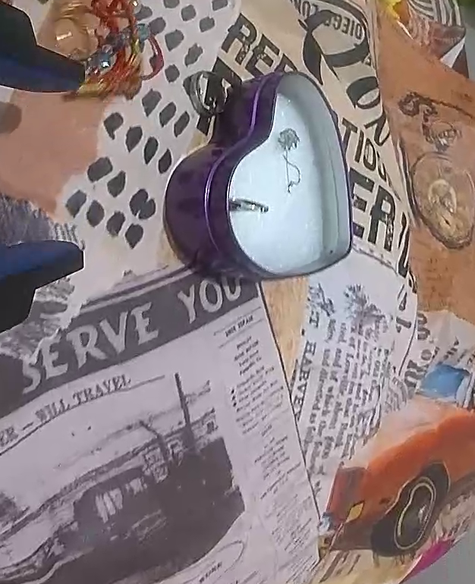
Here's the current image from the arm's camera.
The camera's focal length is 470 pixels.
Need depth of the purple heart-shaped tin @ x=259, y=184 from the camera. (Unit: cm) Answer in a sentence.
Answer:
Measured from the camera, the purple heart-shaped tin @ x=259, y=184 is 20.3 centimeters away.
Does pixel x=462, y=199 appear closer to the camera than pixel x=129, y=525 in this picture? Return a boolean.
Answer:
False
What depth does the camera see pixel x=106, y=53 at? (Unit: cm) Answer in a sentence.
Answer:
The z-distance from the camera to pixel x=106, y=53 is 15.5 centimeters.
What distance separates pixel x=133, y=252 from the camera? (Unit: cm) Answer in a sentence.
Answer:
Pixel x=133, y=252 appears at a camera distance of 18.1 centimeters.
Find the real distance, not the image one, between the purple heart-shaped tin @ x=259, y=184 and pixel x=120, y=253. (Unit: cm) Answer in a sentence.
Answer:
As the crow flies, the purple heart-shaped tin @ x=259, y=184 to pixel x=120, y=253 is 7.0 centimeters.
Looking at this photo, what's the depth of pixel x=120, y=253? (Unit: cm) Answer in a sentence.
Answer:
Seen from the camera, pixel x=120, y=253 lies at a depth of 17.5 centimeters.
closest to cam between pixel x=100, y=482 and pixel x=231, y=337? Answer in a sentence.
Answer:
Comparing pixel x=100, y=482 with pixel x=231, y=337, the nearer to the camera is pixel x=100, y=482.
